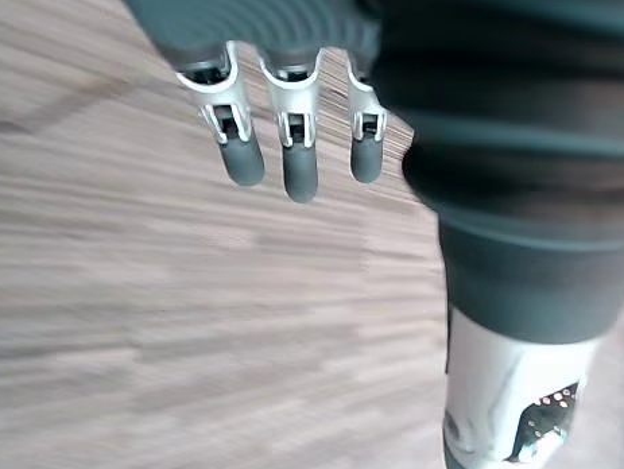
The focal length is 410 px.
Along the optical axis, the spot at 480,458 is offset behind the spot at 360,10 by 2.2 centimetres.
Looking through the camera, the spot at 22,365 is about 54.3 centimetres away.
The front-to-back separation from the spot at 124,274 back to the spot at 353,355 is 29.4 centimetres.
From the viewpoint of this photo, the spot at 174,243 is 65.6 centimetres away.
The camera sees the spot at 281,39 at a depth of 8.7 centimetres.
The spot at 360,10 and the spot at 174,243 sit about 62.6 centimetres from each other.
